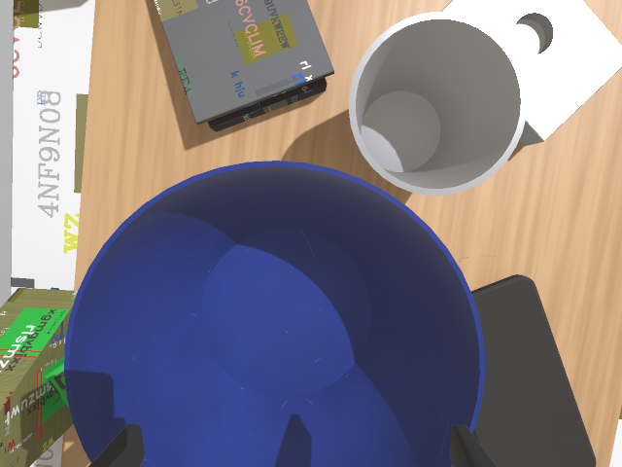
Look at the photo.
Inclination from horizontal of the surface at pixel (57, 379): 0 deg
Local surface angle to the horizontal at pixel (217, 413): 60 deg
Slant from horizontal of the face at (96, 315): 80 deg
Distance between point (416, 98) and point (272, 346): 18 cm
